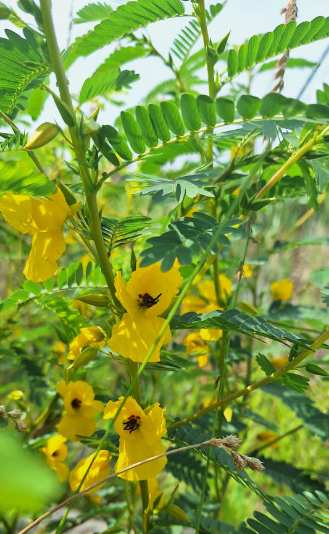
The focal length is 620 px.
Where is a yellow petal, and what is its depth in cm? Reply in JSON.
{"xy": [138, 337], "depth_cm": 21.8}
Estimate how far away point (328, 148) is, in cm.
23.4
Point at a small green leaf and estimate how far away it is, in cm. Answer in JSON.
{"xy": [133, 132], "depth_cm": 23.6}
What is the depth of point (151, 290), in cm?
22.6
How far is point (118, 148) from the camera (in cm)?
22.9
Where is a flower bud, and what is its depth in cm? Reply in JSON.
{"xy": [42, 136], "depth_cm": 20.8}
